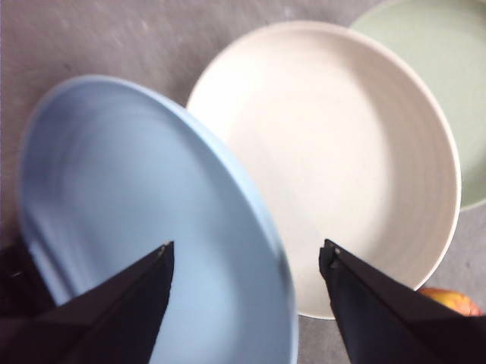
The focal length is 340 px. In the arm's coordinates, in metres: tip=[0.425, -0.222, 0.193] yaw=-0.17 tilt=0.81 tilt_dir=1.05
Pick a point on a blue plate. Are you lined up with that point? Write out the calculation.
Blue plate: pixel (137, 205)
Where the gripper would land if it went straight down: (210, 273)
Offset right in the image ≈ -0.043 m
Offset up in the image ≈ 0.041 m
Image right, in the arm's axes = (cos(yaw), sin(yaw)) = (cos(-0.17), sin(-0.17)) = (0.986, -0.169)
Image up, in the arm's axes = (-sin(yaw), cos(yaw)) = (0.169, 0.986)
Move = offset right × image right + offset up × image up = -0.043 × (0.986, -0.169) + 0.041 × (0.169, 0.986) = (-0.035, 0.048) m
Target = tip + move = (0.425, -0.222) + (-0.035, 0.048) = (0.390, -0.174) m
Distance to move = √((-0.035)² + 0.048²) = 0.059 m
Lined up (within 0.02 m)? 0.059 ≥ 0.02, so no
